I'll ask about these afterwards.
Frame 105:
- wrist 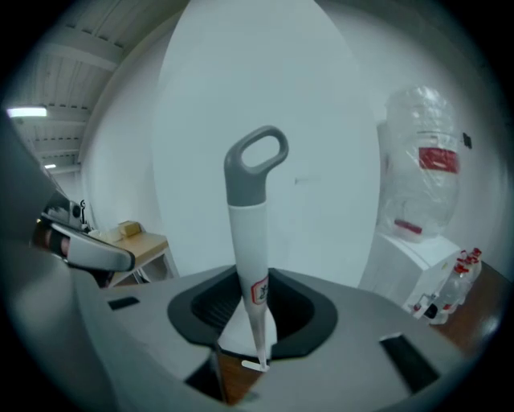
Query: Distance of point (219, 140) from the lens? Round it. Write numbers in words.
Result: twenty-two centimetres
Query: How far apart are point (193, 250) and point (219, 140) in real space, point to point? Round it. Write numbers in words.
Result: twenty-eight centimetres
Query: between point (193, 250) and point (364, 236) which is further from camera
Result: point (193, 250)
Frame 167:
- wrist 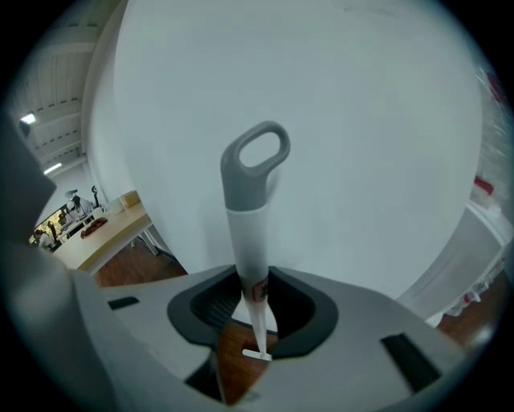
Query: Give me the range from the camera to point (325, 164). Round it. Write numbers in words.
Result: seven centimetres
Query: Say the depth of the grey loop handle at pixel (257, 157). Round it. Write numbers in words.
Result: nine centimetres
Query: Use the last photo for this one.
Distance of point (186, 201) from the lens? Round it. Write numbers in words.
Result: fourteen centimetres
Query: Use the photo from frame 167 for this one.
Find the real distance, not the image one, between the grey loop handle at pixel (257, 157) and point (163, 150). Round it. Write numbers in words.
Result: twelve centimetres
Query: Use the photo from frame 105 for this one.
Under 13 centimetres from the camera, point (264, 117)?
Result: nope
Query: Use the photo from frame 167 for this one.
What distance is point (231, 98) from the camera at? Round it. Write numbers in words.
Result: seven centimetres
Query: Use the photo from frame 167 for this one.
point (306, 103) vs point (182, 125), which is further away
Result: point (182, 125)
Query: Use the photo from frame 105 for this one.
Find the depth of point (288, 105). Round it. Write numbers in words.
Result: eighteen centimetres
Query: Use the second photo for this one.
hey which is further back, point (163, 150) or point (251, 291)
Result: point (163, 150)
